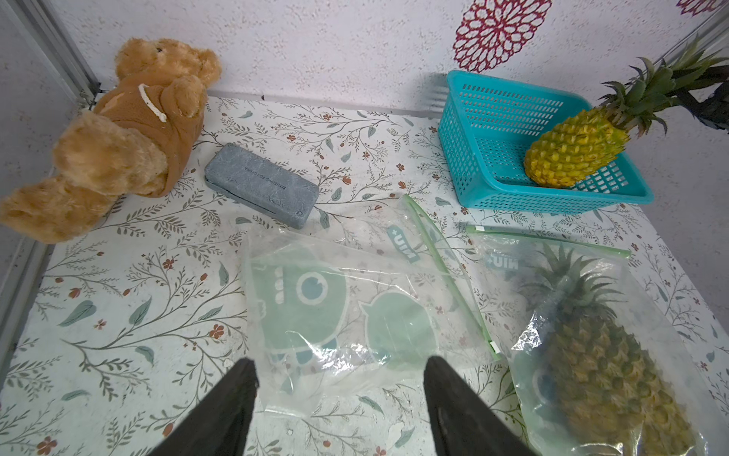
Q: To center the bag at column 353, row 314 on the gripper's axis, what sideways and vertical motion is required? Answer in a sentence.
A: The sideways and vertical offset from the gripper's axis to the bag at column 353, row 314 is 0.9 centimeters to the right and 17.0 centimeters down.
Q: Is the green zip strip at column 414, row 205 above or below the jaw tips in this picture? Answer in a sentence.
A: In the picture, the green zip strip at column 414, row 205 is above the jaw tips.
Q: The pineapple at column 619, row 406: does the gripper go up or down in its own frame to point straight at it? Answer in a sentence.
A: In the gripper frame, pointing straight at the pineapple at column 619, row 406 requires the gripper to move down.
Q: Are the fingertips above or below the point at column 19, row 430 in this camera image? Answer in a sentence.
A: In the camera image, the fingertips are above the point at column 19, row 430.
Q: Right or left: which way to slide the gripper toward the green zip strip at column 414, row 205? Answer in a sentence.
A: Pretty sure it's right.
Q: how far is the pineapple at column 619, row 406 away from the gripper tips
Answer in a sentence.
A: The gap is 36.7 centimeters.
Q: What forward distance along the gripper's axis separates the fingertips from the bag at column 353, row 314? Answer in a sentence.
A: It's 19.8 centimeters.
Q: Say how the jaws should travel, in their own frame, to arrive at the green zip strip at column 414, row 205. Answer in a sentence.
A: Move the gripper 11.9 centimeters to the right, 8.5 centimeters down and 35.7 centimeters forward.
